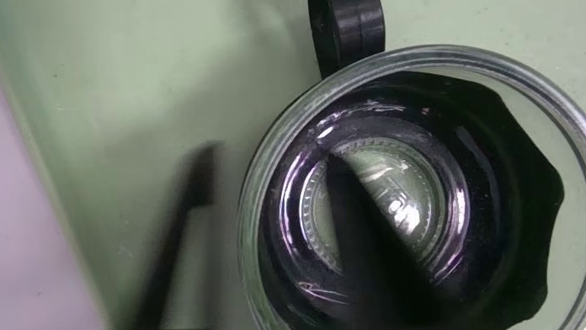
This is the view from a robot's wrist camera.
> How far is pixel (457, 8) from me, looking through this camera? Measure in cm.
16.0
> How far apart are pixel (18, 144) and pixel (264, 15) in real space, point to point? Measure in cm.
8.1
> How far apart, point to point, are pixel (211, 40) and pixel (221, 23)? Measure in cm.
0.5
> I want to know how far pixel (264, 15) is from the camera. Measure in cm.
15.5
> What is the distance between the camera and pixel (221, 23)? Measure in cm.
15.3
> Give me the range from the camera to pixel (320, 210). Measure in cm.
12.6
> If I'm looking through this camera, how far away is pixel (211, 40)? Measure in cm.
15.3
